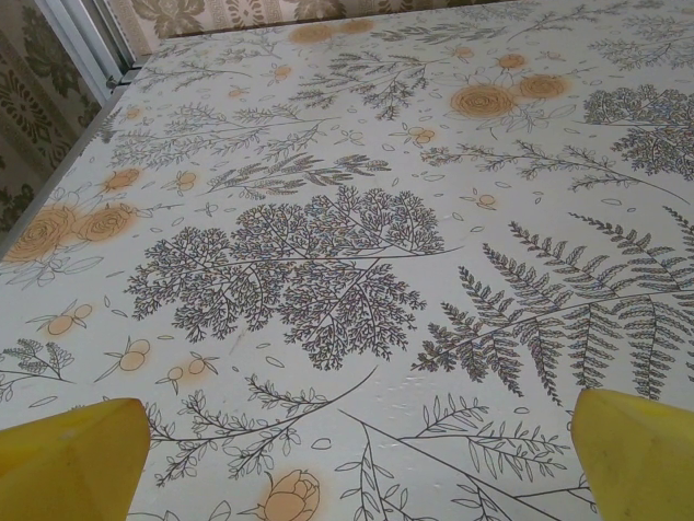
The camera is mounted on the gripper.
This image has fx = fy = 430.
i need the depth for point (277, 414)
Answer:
It's about 16.0 centimeters away.
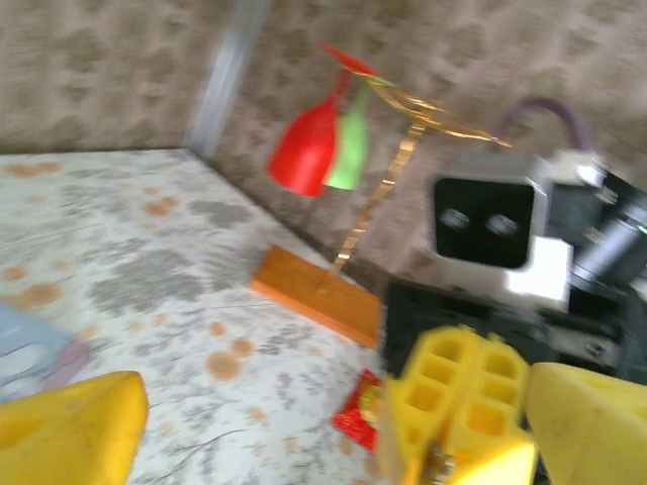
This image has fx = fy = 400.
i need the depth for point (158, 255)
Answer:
It's about 54.3 centimeters away.
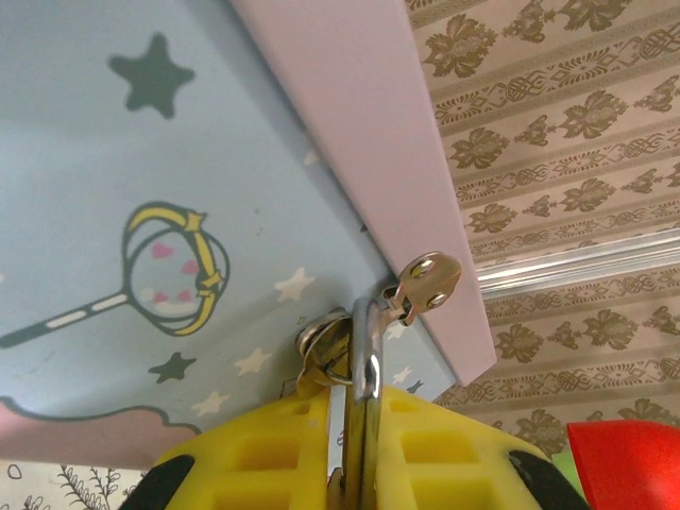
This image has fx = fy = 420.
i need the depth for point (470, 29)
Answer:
It's about 41.6 centimeters away.
